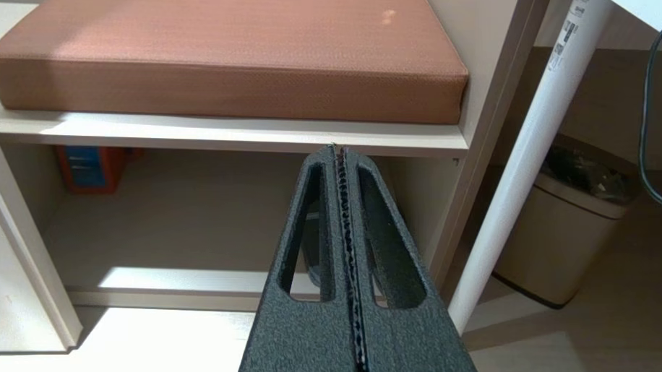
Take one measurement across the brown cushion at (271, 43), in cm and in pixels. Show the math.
Physical size ≈ 68.1 cm
Edges: (7, 33), (455, 50)
Size in pixels = √((455 − 7)² + (50 − 33)²) = 448 px
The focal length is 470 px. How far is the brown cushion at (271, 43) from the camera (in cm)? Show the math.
Depth = focal length × physical size / size in pixels = 470 × 68.1 / 448 = 71.4 cm
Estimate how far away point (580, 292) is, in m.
1.018
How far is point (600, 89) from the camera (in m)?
1.188
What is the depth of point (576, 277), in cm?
90.8
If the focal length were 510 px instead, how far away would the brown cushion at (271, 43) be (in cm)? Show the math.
Depth = focal length × physical size / size in pixels = 510 × 68.1 / 448 = 77.5 cm
